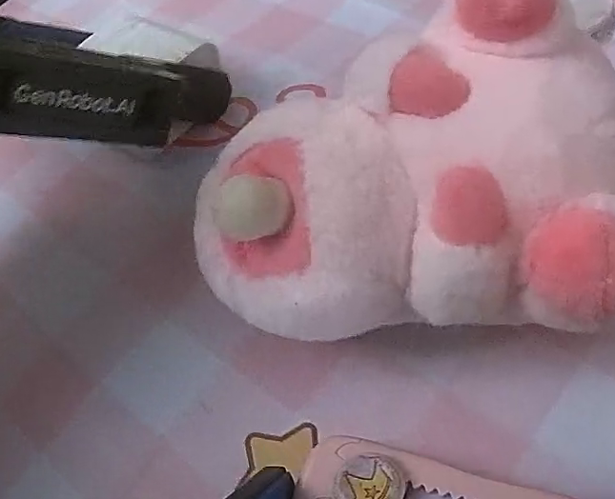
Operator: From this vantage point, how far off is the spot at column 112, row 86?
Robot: Relative to the camera, the spot at column 112, row 86 sits at a depth of 16.7cm.
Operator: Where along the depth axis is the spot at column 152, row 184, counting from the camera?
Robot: Relative to the camera, the spot at column 152, row 184 sits at a depth of 23.8cm.
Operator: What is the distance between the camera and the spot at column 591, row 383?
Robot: The photo places the spot at column 591, row 383 at a depth of 16.6cm.
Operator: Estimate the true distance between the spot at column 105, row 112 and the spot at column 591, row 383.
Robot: The real-world distance between the spot at column 105, row 112 and the spot at column 591, row 383 is approximately 13.9cm.
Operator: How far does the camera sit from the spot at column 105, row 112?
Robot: The range from the camera to the spot at column 105, row 112 is 16.9cm.
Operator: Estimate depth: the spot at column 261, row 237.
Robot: Relative to the camera, the spot at column 261, row 237 sits at a depth of 14.9cm.
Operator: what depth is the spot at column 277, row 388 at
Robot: The distance between the lens and the spot at column 277, row 388 is 18.3cm.
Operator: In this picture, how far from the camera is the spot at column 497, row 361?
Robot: From the viewpoint of this photo, the spot at column 497, row 361 is 17.5cm away.
